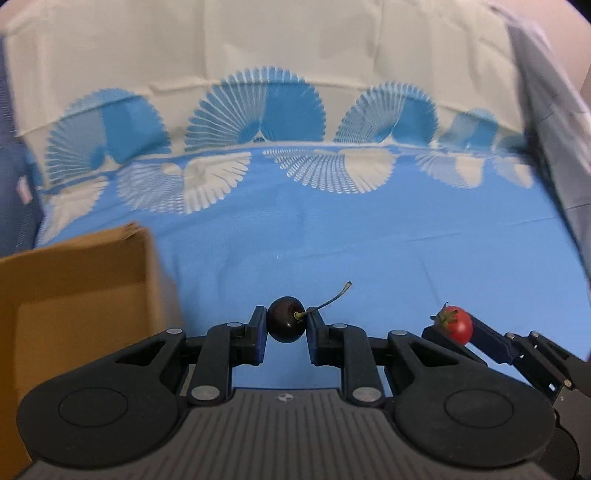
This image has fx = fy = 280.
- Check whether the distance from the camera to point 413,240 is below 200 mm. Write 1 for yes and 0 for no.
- 0
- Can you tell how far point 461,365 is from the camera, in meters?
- 0.062 m
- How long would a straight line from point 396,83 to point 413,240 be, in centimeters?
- 33.3 cm
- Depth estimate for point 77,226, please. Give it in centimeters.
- 38.4 cm
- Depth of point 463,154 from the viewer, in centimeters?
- 59.5 cm
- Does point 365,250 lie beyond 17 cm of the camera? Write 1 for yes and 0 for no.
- 1
